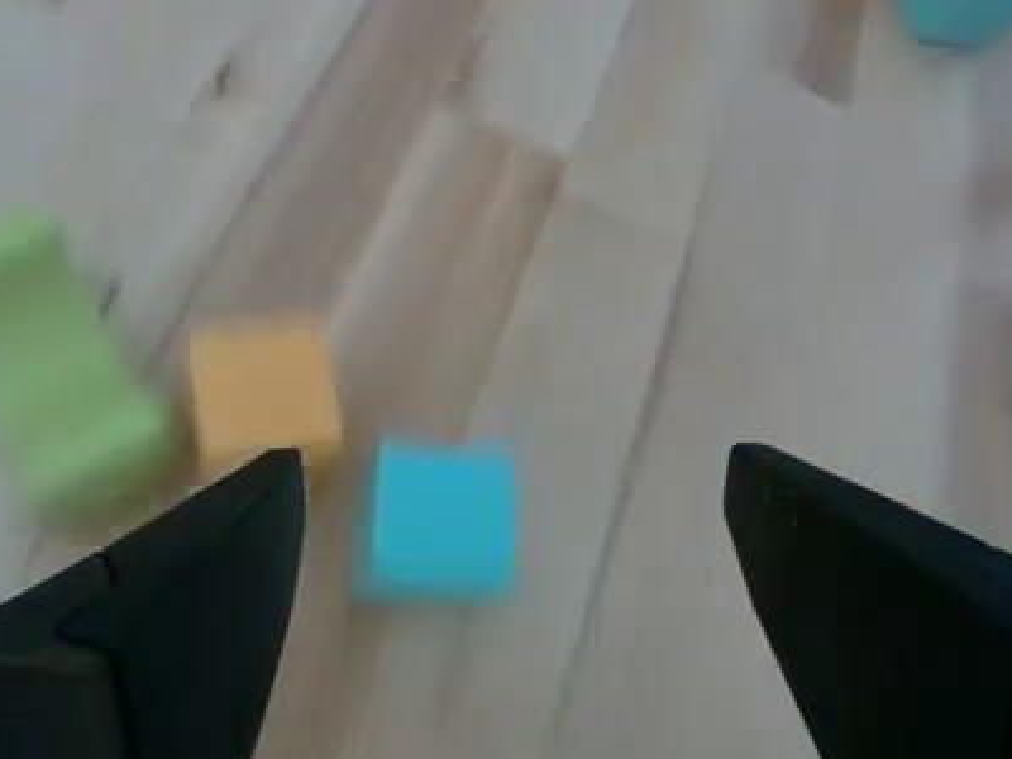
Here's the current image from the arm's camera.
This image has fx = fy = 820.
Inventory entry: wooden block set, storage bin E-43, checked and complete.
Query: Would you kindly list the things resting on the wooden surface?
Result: There is a green block, an orange cube, a blue cube and a partly visible teal block.
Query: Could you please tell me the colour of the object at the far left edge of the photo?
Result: It is green.
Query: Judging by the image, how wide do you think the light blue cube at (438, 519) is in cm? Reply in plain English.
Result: Looks like 3.1 cm.
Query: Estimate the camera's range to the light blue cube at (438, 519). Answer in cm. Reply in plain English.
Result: About 16.7 cm.
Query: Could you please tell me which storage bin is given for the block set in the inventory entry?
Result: Bin E-43
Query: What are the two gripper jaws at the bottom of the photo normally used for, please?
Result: Gripping and picking things up
